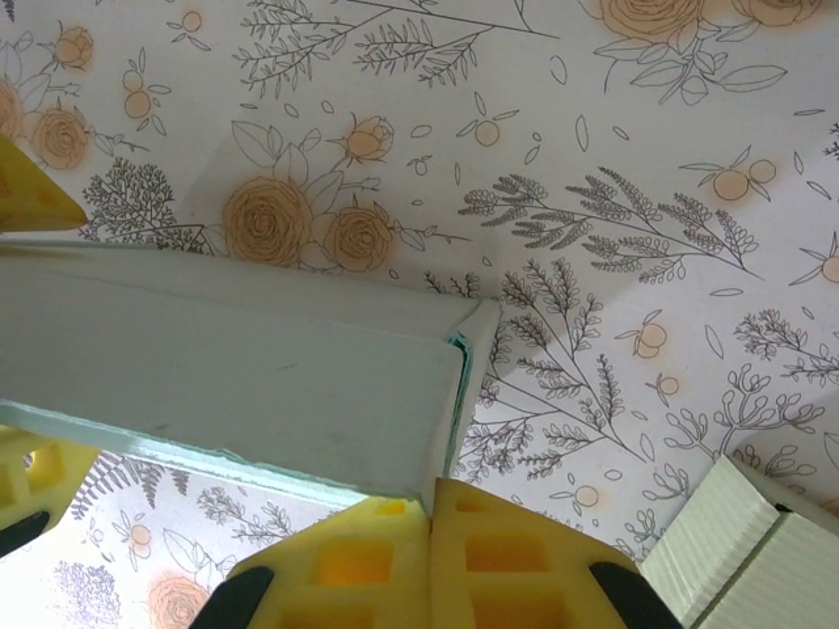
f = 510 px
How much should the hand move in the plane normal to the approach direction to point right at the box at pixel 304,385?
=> 2.2 cm left, then 2.3 cm up
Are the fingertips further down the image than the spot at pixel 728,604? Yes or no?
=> No
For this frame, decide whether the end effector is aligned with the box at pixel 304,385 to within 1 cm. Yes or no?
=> No
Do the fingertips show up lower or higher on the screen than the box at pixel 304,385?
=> Lower
